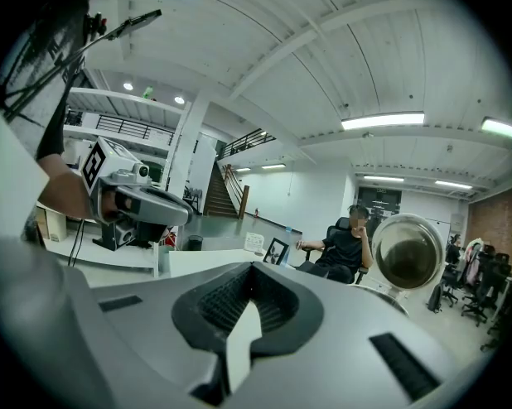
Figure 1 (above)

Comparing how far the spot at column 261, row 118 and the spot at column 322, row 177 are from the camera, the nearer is the spot at column 261, row 118.
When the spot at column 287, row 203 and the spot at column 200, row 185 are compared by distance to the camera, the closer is the spot at column 200, row 185.
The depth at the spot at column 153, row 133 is 1.10 m.
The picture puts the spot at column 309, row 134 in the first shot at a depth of 2.58 m.
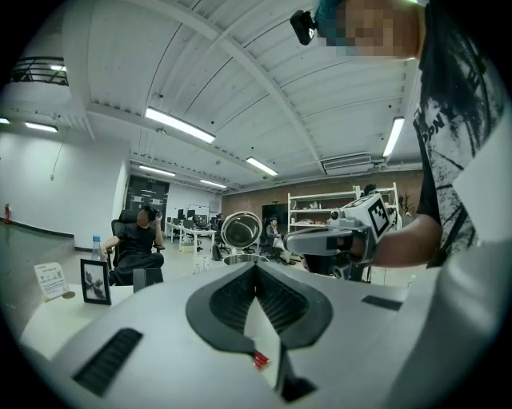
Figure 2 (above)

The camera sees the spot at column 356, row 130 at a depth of 1.81 m.
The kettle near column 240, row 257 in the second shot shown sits 0.36 m from the camera.
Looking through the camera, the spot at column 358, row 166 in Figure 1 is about 3.28 m away.
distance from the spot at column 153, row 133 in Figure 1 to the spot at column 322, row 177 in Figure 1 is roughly 4.11 m
